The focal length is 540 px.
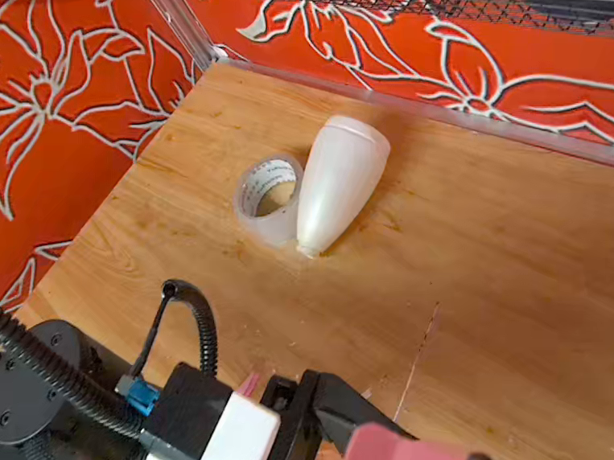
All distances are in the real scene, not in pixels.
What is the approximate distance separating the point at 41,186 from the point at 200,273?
322 millimetres

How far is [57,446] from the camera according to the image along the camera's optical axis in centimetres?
26.6

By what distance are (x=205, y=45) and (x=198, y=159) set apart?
23.1cm

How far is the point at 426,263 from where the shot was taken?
557mm

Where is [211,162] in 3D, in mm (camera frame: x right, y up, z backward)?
(-141, 95, -771)

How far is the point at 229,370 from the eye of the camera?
590 mm

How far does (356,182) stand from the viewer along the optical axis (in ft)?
1.88

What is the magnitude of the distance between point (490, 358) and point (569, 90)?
251 millimetres

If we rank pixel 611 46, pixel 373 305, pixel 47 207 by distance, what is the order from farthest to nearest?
pixel 47 207, pixel 373 305, pixel 611 46

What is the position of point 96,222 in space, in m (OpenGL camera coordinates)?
(-0.323, 0.014, -0.810)

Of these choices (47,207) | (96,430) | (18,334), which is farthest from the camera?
(47,207)

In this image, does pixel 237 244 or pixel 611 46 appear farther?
pixel 237 244

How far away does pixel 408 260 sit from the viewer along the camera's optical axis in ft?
1.86

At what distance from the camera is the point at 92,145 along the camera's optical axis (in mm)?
845

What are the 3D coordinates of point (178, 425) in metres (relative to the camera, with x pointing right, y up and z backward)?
(-0.049, -0.067, -0.205)

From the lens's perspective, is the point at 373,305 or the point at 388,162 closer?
the point at 373,305

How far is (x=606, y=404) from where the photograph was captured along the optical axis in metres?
0.44

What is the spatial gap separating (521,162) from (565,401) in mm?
225

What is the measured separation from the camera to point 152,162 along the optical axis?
830 mm

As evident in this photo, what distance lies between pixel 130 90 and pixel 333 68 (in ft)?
1.14

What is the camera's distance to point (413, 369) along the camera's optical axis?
51.2 centimetres

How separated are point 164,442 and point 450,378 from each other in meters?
0.35

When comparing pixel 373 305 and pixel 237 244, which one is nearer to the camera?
pixel 373 305
